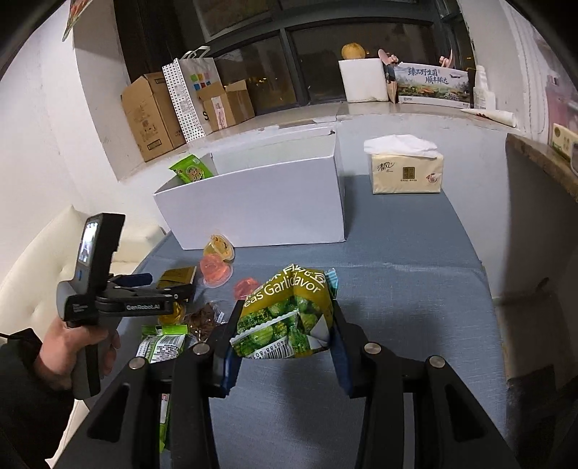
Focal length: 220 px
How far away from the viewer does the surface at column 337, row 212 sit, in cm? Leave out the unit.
26.2
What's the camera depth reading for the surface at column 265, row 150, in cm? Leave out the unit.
42.2
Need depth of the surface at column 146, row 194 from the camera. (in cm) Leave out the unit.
74.3
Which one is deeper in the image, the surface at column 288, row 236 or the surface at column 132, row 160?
surface at column 132, row 160
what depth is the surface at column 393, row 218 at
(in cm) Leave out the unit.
30.5
